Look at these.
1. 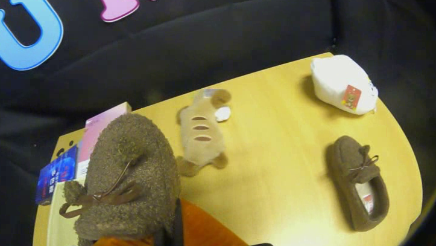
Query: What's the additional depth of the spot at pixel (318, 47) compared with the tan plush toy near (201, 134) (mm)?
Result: Approximately 315 millimeters.
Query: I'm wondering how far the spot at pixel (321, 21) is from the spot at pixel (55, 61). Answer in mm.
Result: Approximately 1049 millimeters.
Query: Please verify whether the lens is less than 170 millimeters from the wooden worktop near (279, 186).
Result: Nope.
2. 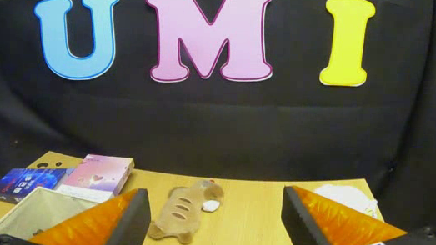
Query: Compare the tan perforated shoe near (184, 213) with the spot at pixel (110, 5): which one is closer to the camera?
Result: The tan perforated shoe near (184, 213).
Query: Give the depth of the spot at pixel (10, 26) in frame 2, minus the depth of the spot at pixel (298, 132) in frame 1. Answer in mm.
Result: 304 millimeters.
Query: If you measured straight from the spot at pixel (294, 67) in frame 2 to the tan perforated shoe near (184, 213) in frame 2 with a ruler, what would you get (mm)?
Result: Approximately 559 millimeters.
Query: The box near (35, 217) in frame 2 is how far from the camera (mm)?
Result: Approximately 488 millimeters.
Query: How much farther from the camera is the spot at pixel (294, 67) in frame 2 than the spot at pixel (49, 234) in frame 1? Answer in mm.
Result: 579 millimeters.
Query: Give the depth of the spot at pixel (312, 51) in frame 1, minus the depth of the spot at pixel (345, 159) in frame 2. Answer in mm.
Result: -162 millimeters.
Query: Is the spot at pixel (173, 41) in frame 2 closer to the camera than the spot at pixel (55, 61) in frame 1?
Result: Nope.
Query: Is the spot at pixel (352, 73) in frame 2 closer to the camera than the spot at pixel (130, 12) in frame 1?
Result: Nope.
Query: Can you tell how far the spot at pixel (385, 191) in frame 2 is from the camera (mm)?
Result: Approximately 990 millimeters.
